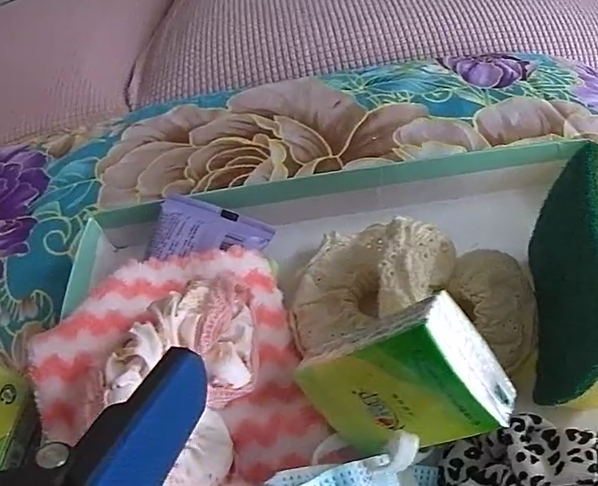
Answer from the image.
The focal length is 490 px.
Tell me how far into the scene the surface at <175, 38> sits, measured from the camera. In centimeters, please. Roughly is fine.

Around 49 cm.

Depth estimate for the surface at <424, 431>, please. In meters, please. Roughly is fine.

It's about 0.15 m away.

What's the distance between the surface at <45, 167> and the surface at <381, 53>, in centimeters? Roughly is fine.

Close to 30 cm.

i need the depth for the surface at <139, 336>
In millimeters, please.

Estimated at 160 mm.

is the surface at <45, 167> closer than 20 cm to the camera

no

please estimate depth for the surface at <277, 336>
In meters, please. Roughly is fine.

Approximately 0.20 m.

